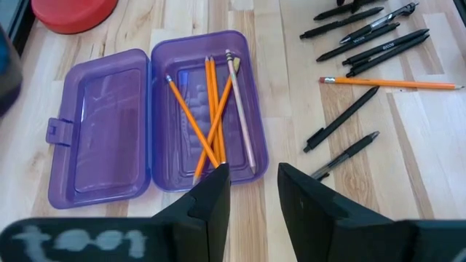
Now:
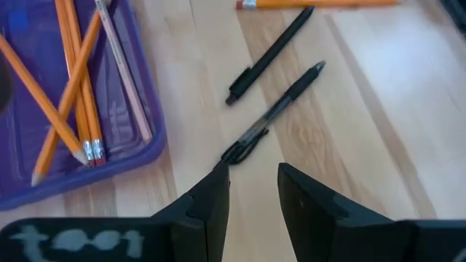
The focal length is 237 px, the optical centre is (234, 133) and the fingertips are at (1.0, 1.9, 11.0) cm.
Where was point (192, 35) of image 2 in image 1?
[286, 98]
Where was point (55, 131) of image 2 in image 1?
[206, 152]
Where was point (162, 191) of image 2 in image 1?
[257, 201]
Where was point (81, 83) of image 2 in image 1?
[217, 126]
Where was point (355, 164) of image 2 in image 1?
[388, 209]
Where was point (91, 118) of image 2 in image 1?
[221, 148]
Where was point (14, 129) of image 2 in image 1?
[181, 146]
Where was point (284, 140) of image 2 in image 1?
[338, 183]
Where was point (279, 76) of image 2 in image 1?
[343, 138]
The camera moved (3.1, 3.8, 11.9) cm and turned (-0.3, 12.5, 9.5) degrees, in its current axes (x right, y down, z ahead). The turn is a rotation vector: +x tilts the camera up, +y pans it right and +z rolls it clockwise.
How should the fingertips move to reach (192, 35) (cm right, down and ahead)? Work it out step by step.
In image 1: (286, 98)
Lens distortion: small
Without the rotation = (286, 98) rotated by (0.3, -12.5, -9.5) degrees = (227, 94)
Shift in y = 94 - 35 = 59 px
Pixels from centre = 94 - 133 = -39 px
Depth = (focal length * move down - pixels from centre * move ahead) / shift = (237 * 3.8 - (-39) * 11.9) / 59 = (900.6 - (-464.1)) / 59 = 1364.7 / 59 = 23.1 cm
Right of the camera = (x - centre x) * depth / focal length = (192 - 234) * 23.1 / 237 = -4.1 cm
Down from the camera = (y - centre y) * depth / focal length = (35 - 133) * 23.1 / 237 = -9.6 cm
From the fingertips = (right, down, depth) - fingertips = (-4.1, -9.6, 23.1) - (1.0, 1.9, 11.0) = (-5.1, -11.5, 12.1) cm
Between the fingers? no
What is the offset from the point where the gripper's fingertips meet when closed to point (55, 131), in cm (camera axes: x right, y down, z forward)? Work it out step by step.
In image 1: (206, 152)
Lens distortion: small
Without the rotation = (206, 152) rotated by (0.3, -12.5, -9.5) degrees = (155, 161)
Shift in x = 155 - 55 = 100 px
Pixels from centre = 155 - 234 = -79 px
Depth = (focal length * move right - pixels from centre * move ahead) / shift = (237 * 3.1 - (-79) * 11.9) / 100 = (734.7 - (-940.1)) / 100 = 1674.8 / 100 = 16.7 cm
Right of the camera ≈ -12.8 cm
Down from the camera ≈ -0.1 cm
From the fingertips = (right, down, depth) - fingertips = (-12.8, -0.1, 16.7) - (1.0, 1.9, 11.0) = (-13.8, -2.0, 5.7) cm
Between the fingers? no
